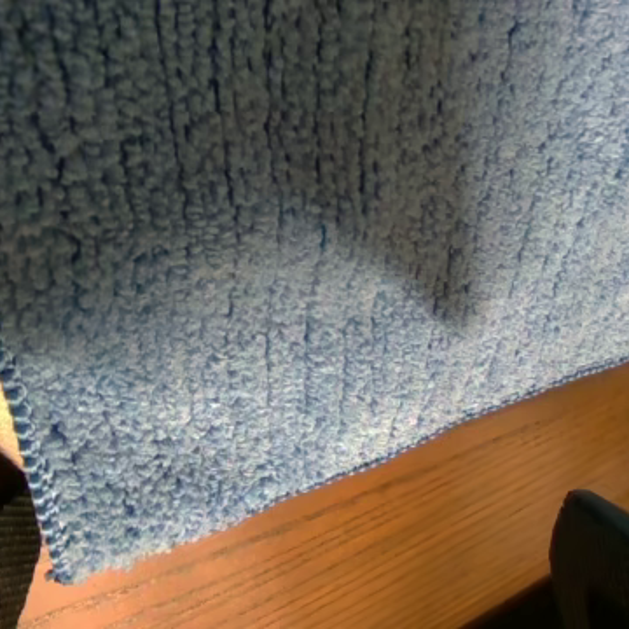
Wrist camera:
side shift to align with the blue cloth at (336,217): Right 0.9 centimetres
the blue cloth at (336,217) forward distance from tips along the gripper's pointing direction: 1.6 centimetres
